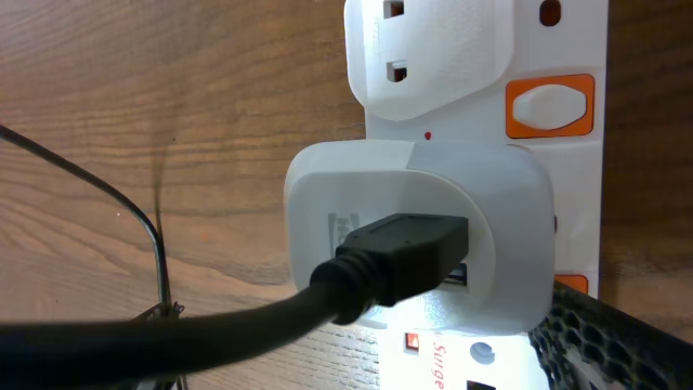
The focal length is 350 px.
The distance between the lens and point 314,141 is 154 millimeters.
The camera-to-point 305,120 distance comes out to 155 millimeters.
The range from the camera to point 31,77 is 265 millimeters.
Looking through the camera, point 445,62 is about 97 millimeters away.
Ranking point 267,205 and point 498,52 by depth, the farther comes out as point 267,205.
